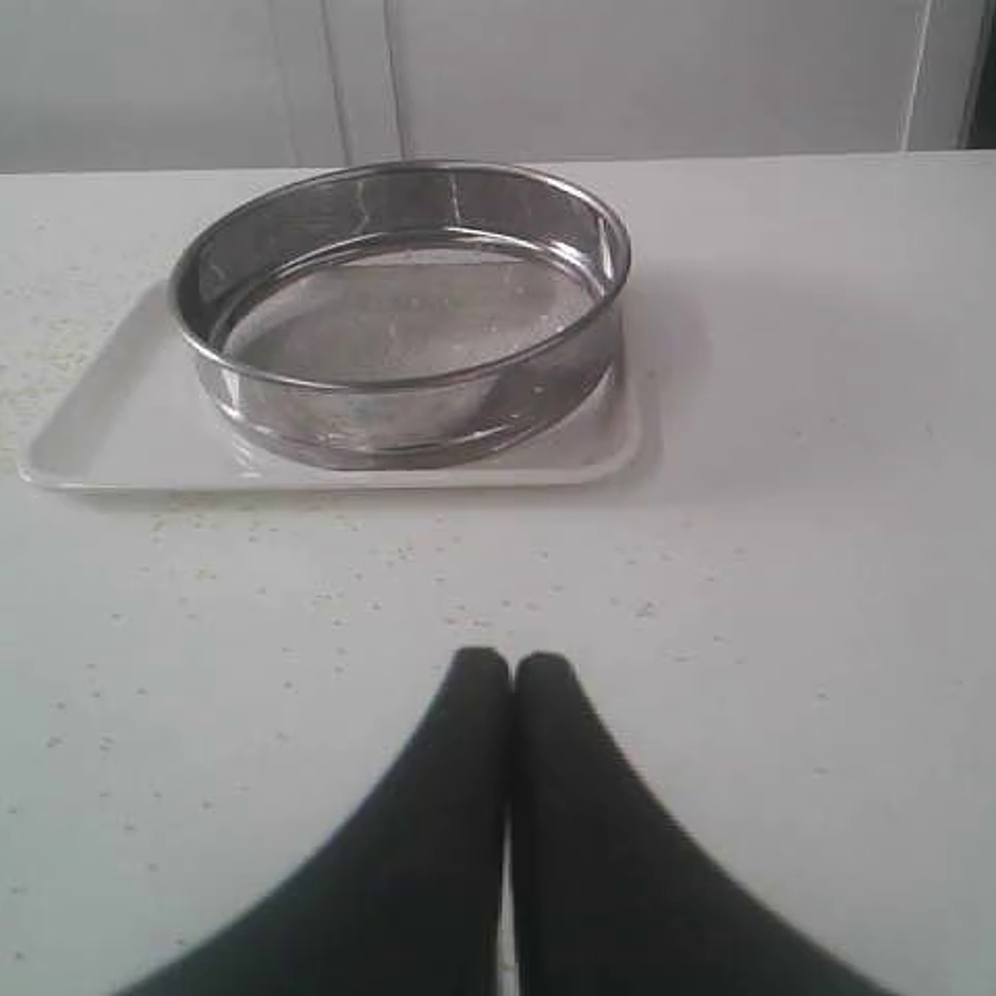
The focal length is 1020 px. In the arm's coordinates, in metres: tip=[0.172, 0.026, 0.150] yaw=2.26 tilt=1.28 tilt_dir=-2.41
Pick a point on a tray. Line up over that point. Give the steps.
Tray: at (102, 434)
Spot straight below the gripper: below the picture
Gap right in the picture: about -0.197 m
Gap up in the picture: about 0.293 m
Picture right, in the arm's axes = (cos(yaw), sin(yaw)) = (cos(2.26), sin(2.26)) = (-0.636, 0.772)
Picture up, in the arm's axes = (-sin(yaw), cos(yaw)) = (-0.772, -0.636)
Move = gap right * picture right + gap up * picture up = -0.197 * (-0.636, 0.772) + 0.293 * (-0.772, -0.636) = (-0.101, -0.338) m
Goal = tip + move = (0.172, 0.026) + (-0.101, -0.338) = (0.071, -0.312) m
Distance to move = sqrt((-0.101)^2 + (-0.338)^2) = 0.353 m
Lined up to begin with (within 0.02 m)? 0.353 >= 0.02, so no
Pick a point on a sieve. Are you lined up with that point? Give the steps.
Sieve: at (405, 312)
Spot straight below the gripper: below the picture
Gap right in the picture: about -0.069 m
Gap up in the picture: about 0.387 m
Picture right, in the arm's axes = (cos(yaw), sin(yaw)) = (cos(2.26), sin(2.26)) = (-0.636, 0.772)
Picture up, in the arm's axes = (-sin(yaw), cos(yaw)) = (-0.772, -0.636)
Move = gap right * picture right + gap up * picture up = -0.069 * (-0.636, 0.772) + 0.387 * (-0.772, -0.636) = (-0.255, -0.299) m
Goal = tip + move = (0.172, 0.026) + (-0.255, -0.299) = (-0.083, -0.273) m
Distance to move = sqrt((-0.255)^2 + (-0.299)^2) = 0.393 m
Lined up (within 0.02 m)? 0.393 >= 0.02, so no
